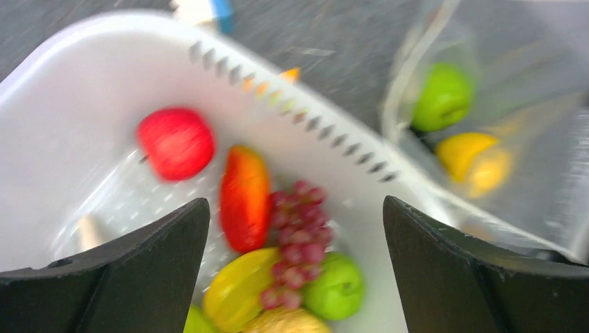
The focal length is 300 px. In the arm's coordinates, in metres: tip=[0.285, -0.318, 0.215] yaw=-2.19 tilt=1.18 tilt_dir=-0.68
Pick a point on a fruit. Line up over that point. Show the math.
Fruit: at (174, 134)
Going straight down, the gripper lands at: (275, 231)
Gap right in the picture ≈ -0.096 m
Gap up in the picture ≈ 0.084 m
Picture right, in the arm's axes = (cos(yaw), sin(yaw)) = (cos(-2.19), sin(-2.19)) = (-0.580, -0.814)
Picture up, in the arm's axes = (-sin(yaw), cos(yaw)) = (0.814, -0.580)
Move = gap right * picture right + gap up * picture up = -0.096 * (-0.580, -0.814) + 0.084 * (0.814, -0.580) = (0.124, 0.029) m
New position = tip + move = (0.285, -0.318) + (0.124, 0.029) = (0.409, -0.289) m
Distance to move = sqrt(0.124^2 + 0.029^2) = 0.127 m
Lined up to begin with (within 0.02 m)? 0.127 >= 0.02, so no
